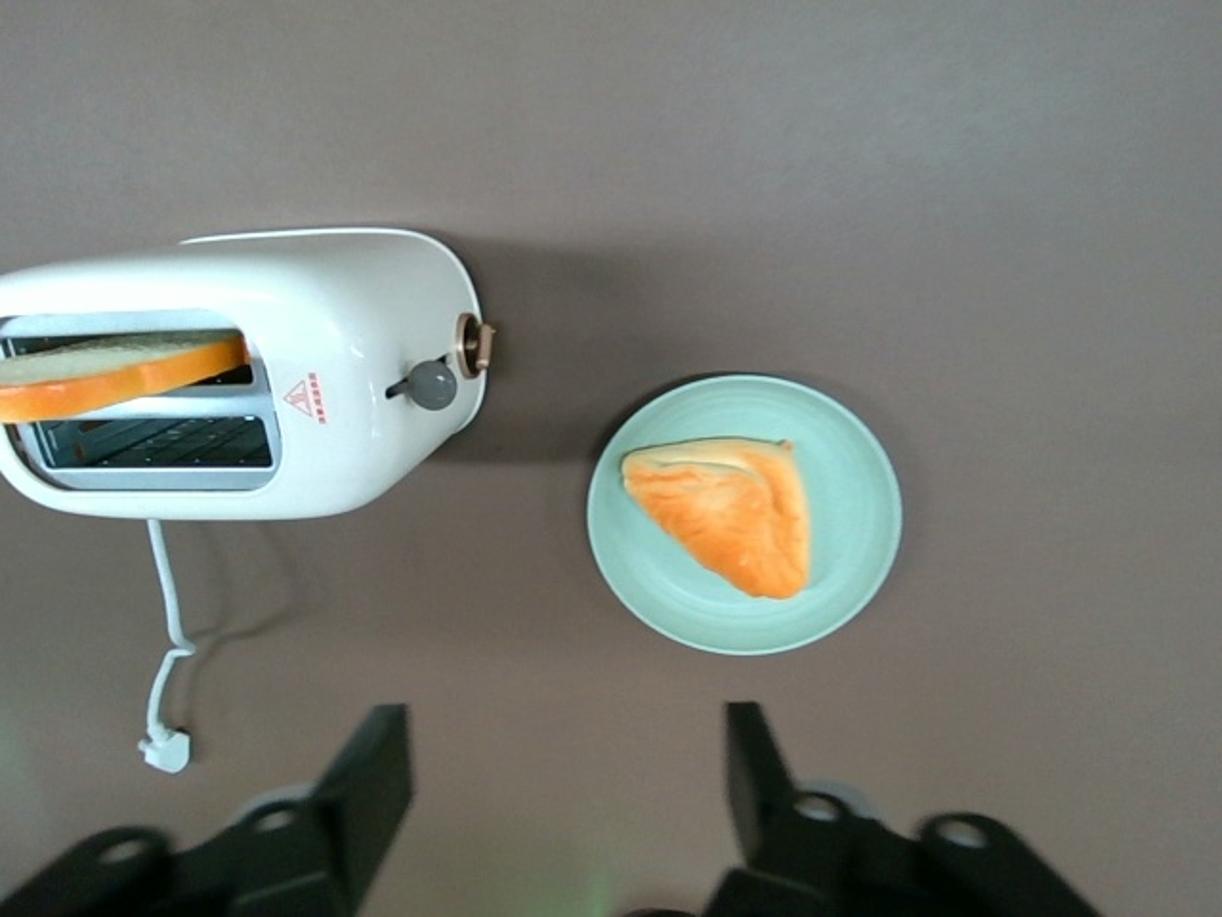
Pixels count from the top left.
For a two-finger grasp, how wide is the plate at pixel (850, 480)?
20.4 cm
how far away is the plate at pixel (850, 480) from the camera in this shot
47.2 cm
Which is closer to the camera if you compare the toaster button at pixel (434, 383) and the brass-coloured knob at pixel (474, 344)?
the toaster button
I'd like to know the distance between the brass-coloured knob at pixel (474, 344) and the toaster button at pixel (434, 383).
9.4 cm
